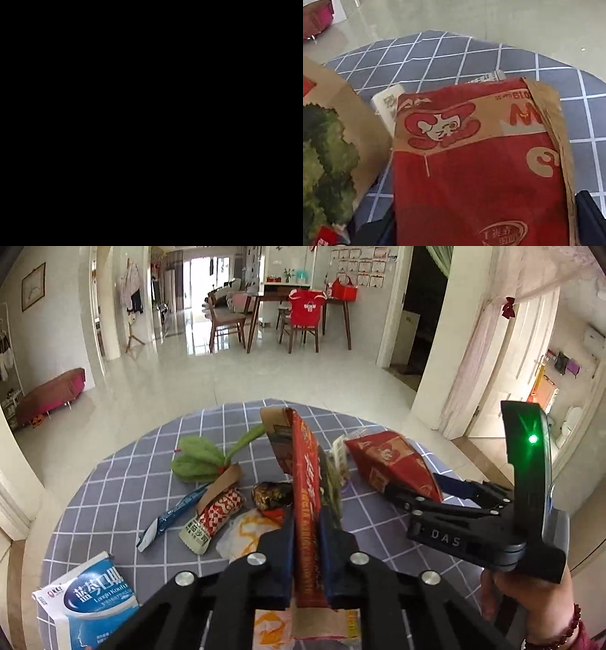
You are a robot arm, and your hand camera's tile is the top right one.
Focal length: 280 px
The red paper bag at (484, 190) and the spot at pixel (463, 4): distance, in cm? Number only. 230.3
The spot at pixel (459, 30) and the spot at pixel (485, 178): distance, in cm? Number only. 185.5
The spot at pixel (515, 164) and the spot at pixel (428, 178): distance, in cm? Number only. 3.1
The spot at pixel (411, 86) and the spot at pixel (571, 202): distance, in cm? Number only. 17.1
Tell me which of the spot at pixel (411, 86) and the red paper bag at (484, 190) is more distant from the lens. spot at pixel (411, 86)
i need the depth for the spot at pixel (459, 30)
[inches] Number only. 72.3
